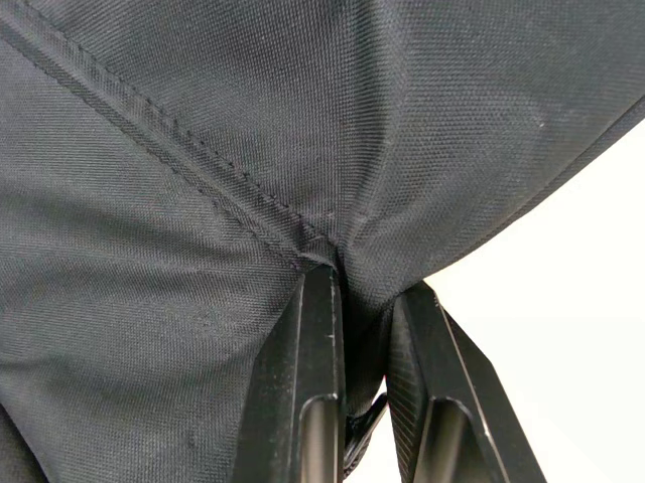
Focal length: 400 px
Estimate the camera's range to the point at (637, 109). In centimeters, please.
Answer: 7.4 cm
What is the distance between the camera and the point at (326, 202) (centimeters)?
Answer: 8.8 cm
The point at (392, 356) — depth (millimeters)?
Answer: 77 mm
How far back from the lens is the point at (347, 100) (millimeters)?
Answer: 80 mm
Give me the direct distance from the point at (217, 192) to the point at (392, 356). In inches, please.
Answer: 2.1 in
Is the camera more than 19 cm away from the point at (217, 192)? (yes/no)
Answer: No
